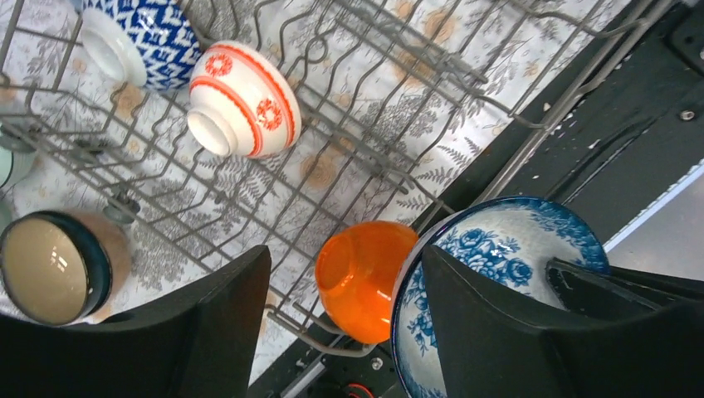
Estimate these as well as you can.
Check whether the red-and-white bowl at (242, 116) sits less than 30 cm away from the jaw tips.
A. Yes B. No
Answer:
A
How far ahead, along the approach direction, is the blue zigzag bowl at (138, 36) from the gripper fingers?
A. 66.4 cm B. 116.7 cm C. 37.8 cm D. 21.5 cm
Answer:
D
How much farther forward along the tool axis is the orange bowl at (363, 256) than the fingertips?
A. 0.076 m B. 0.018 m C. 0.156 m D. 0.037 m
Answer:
A
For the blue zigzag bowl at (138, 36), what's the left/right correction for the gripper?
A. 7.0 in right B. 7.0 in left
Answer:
B
